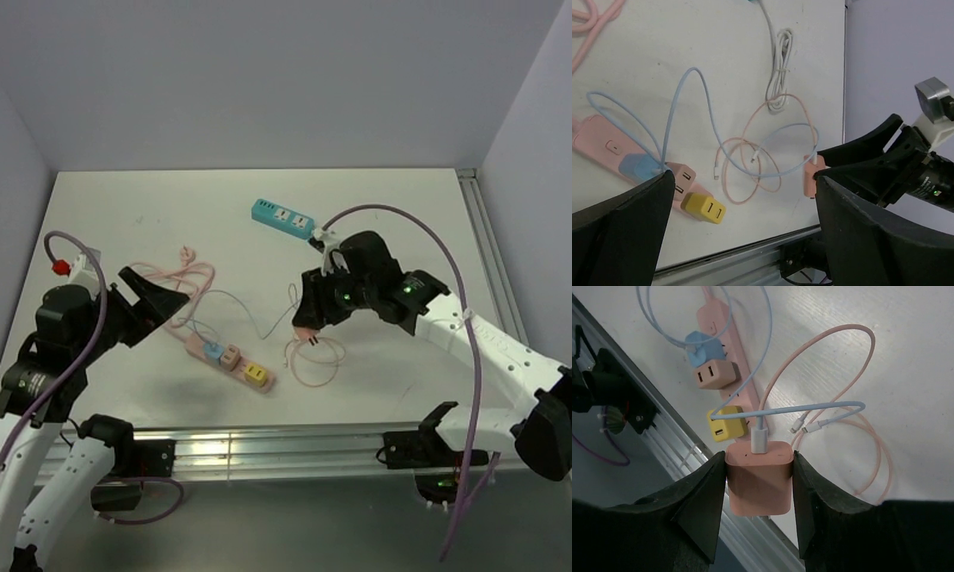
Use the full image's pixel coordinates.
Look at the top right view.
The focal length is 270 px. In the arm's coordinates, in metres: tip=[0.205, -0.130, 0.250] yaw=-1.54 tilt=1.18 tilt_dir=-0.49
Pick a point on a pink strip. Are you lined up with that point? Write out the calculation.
Pink strip: at (602, 144)
Going straight down, the gripper lands at: (585, 168)
Offset right in the picture ≈ 0.007 m
Offset up in the picture ≈ 0.026 m
Picture right, in the arm's axes = (cos(yaw), sin(yaw)) = (cos(-1.54), sin(-1.54)) = (0.031, -1.000)
Picture up, in the arm's axes = (-sin(yaw), cos(yaw)) = (1.000, 0.031)
Move = offset right × picture right + offset up × picture up = 0.007 × (0.031, -1.000) + 0.026 × (1.000, 0.031) = (0.026, -0.006) m
Goal = tip + move = (0.205, -0.130) + (0.026, -0.006) = (0.231, -0.136) m
Distance to move = √(0.026² + (-0.006)²) = 0.027 m
Lined up (within 0.02 m)? 0.027 ≥ 0.02, so no
